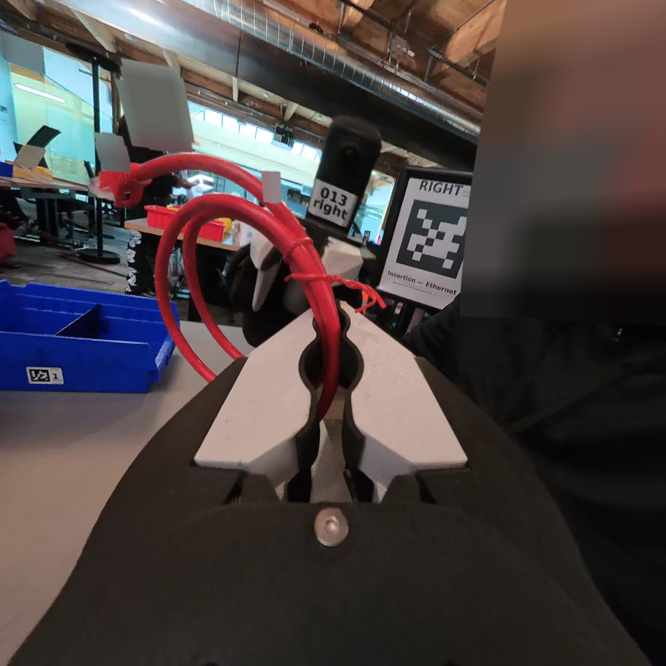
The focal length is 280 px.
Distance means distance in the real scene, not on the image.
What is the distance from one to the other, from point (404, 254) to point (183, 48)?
14.327 feet

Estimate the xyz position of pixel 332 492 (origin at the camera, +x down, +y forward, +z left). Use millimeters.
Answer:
(227, 399, 0)

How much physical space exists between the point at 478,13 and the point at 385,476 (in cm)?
464.7

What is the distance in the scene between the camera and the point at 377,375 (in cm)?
8.8

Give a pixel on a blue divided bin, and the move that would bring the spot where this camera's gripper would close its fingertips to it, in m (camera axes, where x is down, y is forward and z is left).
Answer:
[72, 353], offset (0.045, 0.261, 0.385)

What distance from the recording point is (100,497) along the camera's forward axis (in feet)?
1.04

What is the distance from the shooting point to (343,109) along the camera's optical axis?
3805 millimetres

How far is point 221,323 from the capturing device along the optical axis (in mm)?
2501

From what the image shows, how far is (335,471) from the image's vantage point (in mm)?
433

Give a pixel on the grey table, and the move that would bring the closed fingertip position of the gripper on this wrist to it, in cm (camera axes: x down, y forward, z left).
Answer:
[53, 468], offset (17.7, 18.0, 33.1)

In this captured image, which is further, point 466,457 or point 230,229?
point 230,229

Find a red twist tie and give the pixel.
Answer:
(324, 277)

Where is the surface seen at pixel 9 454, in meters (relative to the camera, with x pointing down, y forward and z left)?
(0.145, 0.334, 0.386)

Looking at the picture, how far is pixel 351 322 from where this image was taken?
114 millimetres

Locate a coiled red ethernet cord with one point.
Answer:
[164, 287]

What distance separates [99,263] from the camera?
3134mm

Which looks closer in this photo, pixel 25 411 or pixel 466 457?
pixel 466 457

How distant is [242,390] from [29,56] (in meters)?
8.16

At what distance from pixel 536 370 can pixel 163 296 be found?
0.37m

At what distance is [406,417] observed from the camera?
0.07m

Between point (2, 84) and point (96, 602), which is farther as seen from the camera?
point (2, 84)
